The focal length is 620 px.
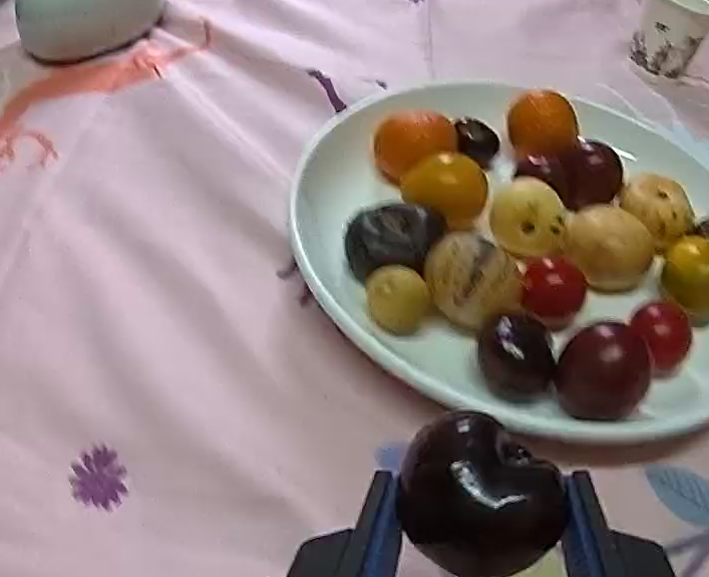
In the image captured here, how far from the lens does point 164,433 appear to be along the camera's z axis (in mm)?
234

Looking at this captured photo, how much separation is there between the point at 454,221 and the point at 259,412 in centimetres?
13.2

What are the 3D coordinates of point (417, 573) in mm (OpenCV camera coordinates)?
(19, 97, 195)

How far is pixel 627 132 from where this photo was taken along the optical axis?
360 mm

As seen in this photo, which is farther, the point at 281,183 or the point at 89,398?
the point at 281,183

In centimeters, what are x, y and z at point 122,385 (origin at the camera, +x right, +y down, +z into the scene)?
(-10.0, 3.9, 24.8)

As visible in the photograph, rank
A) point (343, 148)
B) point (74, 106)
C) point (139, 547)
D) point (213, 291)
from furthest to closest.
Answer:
point (74, 106) > point (343, 148) > point (213, 291) > point (139, 547)

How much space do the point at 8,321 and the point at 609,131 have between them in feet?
1.194

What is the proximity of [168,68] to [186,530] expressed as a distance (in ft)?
1.163

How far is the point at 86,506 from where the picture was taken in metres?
0.211

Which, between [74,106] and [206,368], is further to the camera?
[74,106]

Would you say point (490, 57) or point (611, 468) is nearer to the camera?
point (611, 468)

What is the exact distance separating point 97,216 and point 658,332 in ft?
0.956

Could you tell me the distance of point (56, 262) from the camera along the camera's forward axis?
11.65 inches

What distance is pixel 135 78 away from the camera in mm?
431

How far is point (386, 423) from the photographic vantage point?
9.48 inches

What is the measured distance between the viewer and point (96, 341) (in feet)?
0.863

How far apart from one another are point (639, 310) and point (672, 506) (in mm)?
87

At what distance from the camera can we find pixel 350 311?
25.5 centimetres

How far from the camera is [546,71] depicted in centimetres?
47.1

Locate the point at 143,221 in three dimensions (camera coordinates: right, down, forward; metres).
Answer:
(-0.115, -0.037, 0.320)

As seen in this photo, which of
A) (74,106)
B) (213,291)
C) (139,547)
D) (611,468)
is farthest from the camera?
(74,106)

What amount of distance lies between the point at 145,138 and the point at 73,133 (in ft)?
0.195
